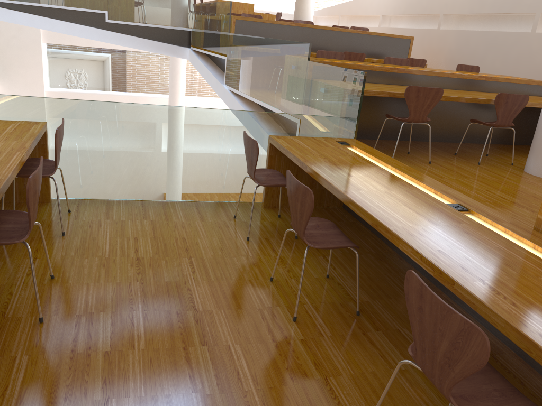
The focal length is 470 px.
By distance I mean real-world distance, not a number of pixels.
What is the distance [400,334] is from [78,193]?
103 inches

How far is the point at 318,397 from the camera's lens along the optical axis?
189 centimetres

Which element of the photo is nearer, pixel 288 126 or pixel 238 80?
pixel 288 126

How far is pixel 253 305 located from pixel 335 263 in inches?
31.1

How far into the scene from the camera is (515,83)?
5577 mm

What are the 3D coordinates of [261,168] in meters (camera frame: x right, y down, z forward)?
(-0.07, -0.26, 3.52)

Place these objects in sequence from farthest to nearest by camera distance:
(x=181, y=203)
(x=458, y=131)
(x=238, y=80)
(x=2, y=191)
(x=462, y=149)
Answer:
(x=238, y=80), (x=458, y=131), (x=462, y=149), (x=181, y=203), (x=2, y=191)

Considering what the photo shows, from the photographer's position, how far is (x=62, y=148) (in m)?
3.50

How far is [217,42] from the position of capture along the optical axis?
7.71 metres

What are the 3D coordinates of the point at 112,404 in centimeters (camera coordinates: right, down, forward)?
(-59, 75, 175)

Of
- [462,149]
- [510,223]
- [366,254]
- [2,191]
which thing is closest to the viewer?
[2,191]

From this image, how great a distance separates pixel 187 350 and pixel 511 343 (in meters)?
1.59

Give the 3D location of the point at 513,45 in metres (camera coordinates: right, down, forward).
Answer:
(3.59, -2.33, 6.95)

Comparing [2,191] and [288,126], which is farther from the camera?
[288,126]

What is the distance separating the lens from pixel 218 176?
151 inches

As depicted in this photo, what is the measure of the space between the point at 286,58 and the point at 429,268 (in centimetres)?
391

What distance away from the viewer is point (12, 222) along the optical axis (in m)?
2.28

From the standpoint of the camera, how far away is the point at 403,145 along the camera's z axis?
201 inches

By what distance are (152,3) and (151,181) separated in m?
6.53

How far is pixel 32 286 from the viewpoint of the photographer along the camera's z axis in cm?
245

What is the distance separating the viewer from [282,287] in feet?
8.85

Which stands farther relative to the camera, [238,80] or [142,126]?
[238,80]

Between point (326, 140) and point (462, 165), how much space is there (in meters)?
1.54
